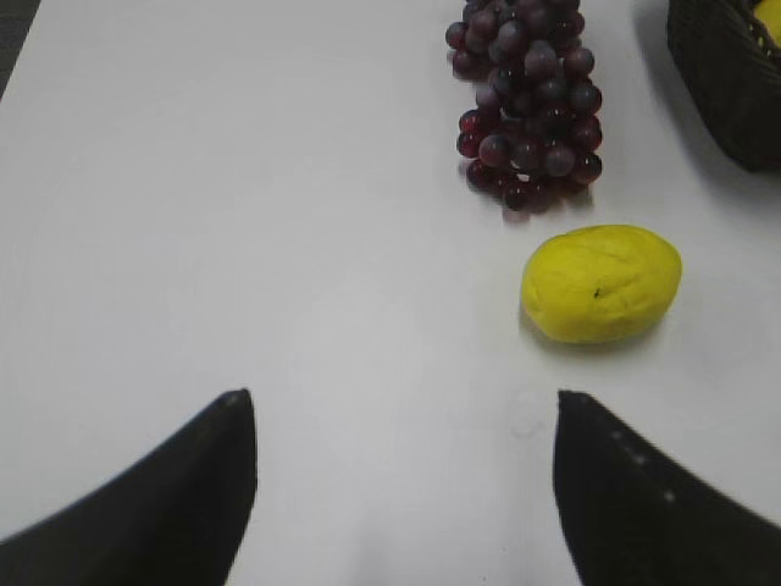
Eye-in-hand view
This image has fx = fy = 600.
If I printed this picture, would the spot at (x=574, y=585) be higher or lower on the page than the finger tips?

Lower.

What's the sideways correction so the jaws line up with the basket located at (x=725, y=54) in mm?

Right: 186 mm.

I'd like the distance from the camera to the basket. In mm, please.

346 mm.

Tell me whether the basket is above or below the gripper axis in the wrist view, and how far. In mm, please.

Up: 70 mm.

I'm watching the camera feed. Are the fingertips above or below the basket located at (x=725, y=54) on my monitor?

Below.

